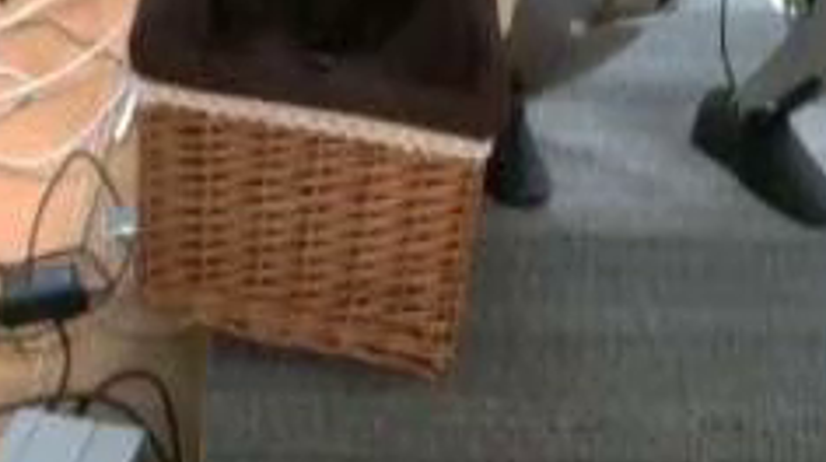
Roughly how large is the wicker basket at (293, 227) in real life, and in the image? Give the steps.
True size ≈ 28.7 cm
Edge pixels: (142, 201), (470, 259)
Size in the image = √((470 − 142)² + (259 − 201)²) = 333 px
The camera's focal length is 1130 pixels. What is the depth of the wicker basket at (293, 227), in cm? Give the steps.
Distance = focal length × true size / size in the image = 1130 × 28.7 / 333 = 97.4 cm
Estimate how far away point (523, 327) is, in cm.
107.1
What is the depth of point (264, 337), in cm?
101.8
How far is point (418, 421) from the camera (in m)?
0.984
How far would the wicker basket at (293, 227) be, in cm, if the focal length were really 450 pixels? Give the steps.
Distance = focal length × true size / size in the image = 450 × 28.7 / 333 = 38.8 cm
